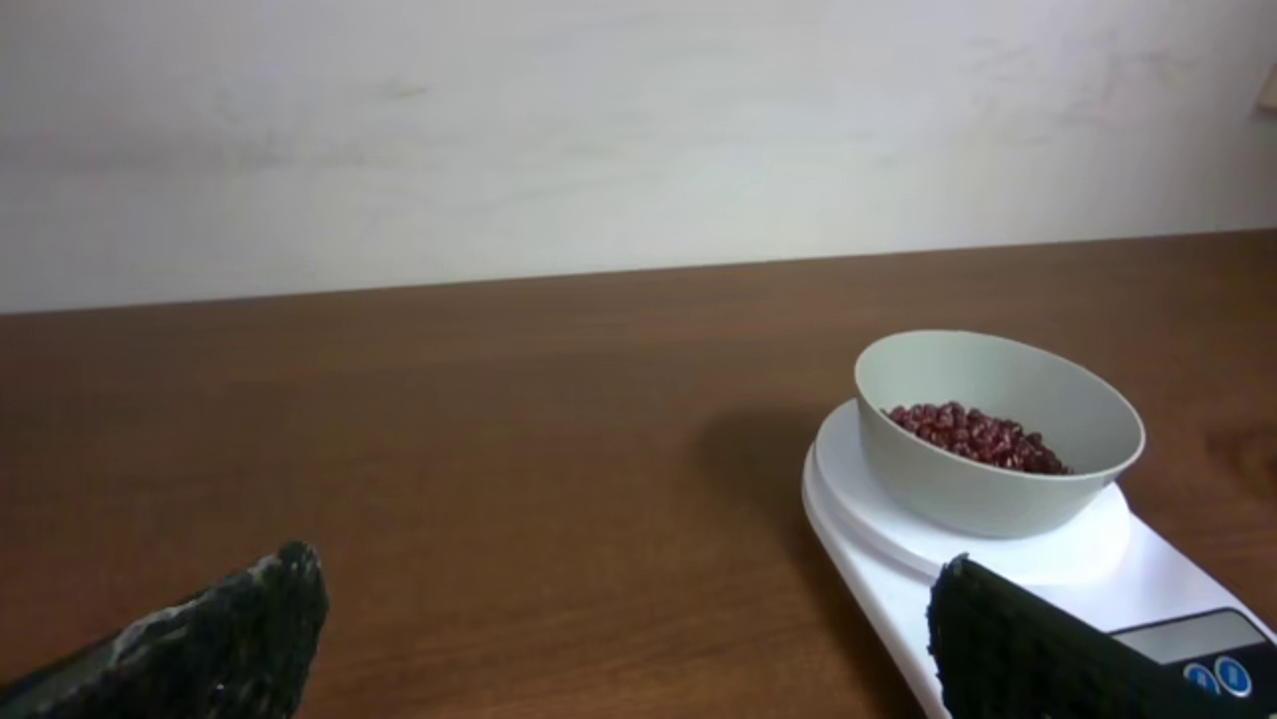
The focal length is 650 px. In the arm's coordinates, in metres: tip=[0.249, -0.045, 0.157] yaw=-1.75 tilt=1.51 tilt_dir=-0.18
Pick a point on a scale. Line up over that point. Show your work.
Scale: pixel (1102, 568)
Spot straight below the gripper: below the image
Offset right in the image ≈ 0.194 m
Offset up in the image ≈ 0.126 m
Image right, in the arm's axes = (cos(yaw), sin(yaw)) = (cos(-1.75), sin(-1.75)) = (-0.178, -0.984)
Image up, in the arm's axes = (-sin(yaw), cos(yaw)) = (0.984, -0.178)
Move = offset right × image right + offset up × image up = 0.194 × (-0.178, -0.984) + 0.126 × (0.984, -0.178) = (0.089, -0.213) m
Goal = tip + move = (0.249, -0.045) + (0.089, -0.213) = (0.338, -0.258) m
Length of the move = √(0.089² + (-0.213)²) = 0.231 m
Lined up already (within 0.02 m)? 0.231 ≥ 0.02, so no
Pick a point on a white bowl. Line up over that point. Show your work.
White bowl: pixel (932, 366)
Spot straight below the gripper: below the image
Offset right in the image ≈ 0.158 m
Offset up in the image ≈ 0.235 m
Image right, in the arm's axes = (cos(yaw), sin(yaw)) = (cos(-1.75), sin(-1.75)) = (-0.178, -0.984)
Image up, in the arm's axes = (-sin(yaw), cos(yaw)) = (0.984, -0.178)
Move = offset right × image right + offset up × image up = 0.158 × (-0.178, -0.984) + 0.235 × (0.984, -0.178) = (0.203, -0.197) m
Goal = tip + move = (0.249, -0.045) + (0.203, -0.197) = (0.452, -0.242) m
Length of the move = √(0.203² + (-0.197)²) = 0.283 m
Lined up already (within 0.02 m)? 0.283 ≥ 0.02, so no
